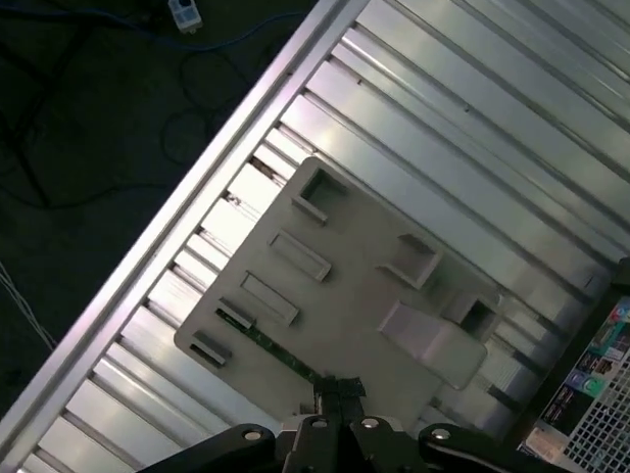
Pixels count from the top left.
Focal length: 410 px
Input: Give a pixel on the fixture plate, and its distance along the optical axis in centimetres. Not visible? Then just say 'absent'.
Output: (365, 297), 35.6 centimetres
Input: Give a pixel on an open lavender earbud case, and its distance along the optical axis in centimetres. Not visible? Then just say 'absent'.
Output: absent
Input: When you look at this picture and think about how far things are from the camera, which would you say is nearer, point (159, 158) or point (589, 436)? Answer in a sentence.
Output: From the camera's viewpoint, the closer of point (159, 158) and point (589, 436) is point (589, 436).
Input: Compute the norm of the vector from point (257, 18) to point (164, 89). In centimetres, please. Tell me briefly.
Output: Straight-line distance, point (257, 18) to point (164, 89): 35.5 centimetres.
